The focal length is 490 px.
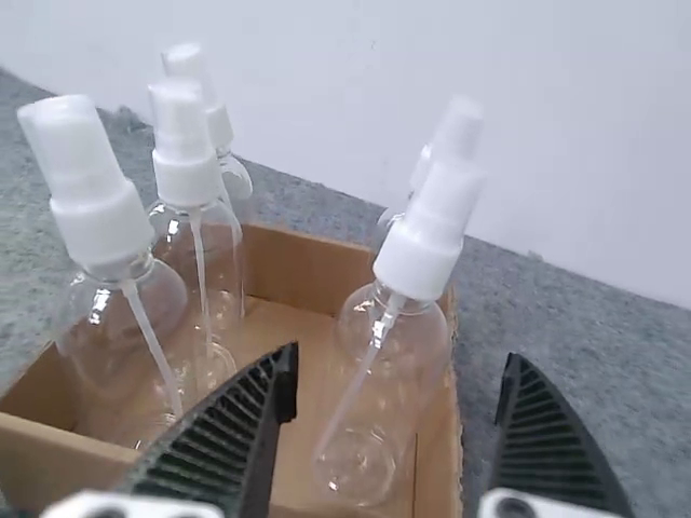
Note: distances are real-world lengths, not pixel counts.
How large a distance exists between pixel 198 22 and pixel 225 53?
1.23 inches

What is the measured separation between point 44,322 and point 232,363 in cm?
10.3

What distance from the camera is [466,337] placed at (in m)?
0.301

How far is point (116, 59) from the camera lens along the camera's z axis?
0.445m

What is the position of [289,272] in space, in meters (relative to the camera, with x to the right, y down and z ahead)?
(-0.038, 0.007, 0.283)

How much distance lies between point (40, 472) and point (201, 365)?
89mm

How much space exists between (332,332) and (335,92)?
209mm

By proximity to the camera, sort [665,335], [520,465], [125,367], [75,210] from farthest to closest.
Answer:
1. [665,335]
2. [125,367]
3. [75,210]
4. [520,465]

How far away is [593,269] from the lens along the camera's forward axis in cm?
37.9

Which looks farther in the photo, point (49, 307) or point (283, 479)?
point (49, 307)

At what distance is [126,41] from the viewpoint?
43.1 centimetres

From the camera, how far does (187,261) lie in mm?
204

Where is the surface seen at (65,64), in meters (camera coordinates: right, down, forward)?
(-0.279, -0.189, 0.468)

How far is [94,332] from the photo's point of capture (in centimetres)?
15.6

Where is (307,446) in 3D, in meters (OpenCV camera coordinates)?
(-0.022, 0.085, 0.224)

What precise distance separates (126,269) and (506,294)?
26.3 cm

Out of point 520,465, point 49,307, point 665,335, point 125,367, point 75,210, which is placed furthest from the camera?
point 665,335

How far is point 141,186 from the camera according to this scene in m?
0.388

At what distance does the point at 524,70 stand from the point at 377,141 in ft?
0.400

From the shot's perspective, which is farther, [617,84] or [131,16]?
[131,16]

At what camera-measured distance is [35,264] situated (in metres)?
0.291

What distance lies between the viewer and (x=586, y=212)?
36.4 centimetres

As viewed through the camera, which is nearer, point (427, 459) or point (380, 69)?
point (427, 459)
